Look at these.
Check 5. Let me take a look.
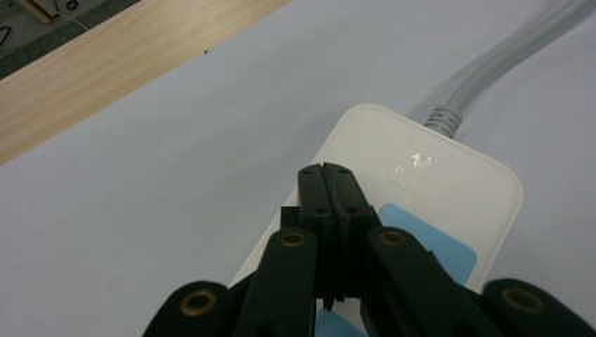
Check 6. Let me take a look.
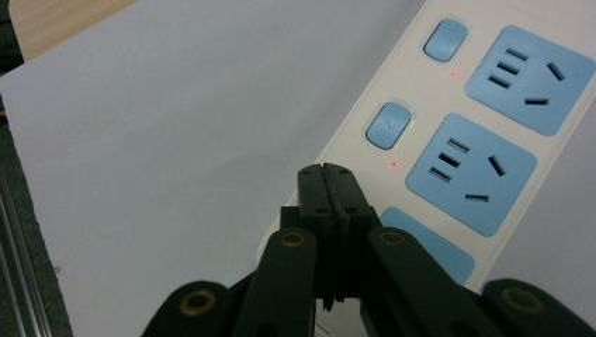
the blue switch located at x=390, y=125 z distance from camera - 115mm
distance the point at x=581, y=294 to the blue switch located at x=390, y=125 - 102mm
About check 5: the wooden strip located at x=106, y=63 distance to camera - 226mm
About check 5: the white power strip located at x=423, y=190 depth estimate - 109mm
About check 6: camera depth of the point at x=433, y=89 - 115mm
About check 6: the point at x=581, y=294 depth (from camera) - 121mm
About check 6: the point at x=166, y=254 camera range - 147mm
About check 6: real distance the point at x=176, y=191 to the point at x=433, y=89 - 126mm
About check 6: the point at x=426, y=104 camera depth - 114mm
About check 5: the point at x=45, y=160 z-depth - 177mm
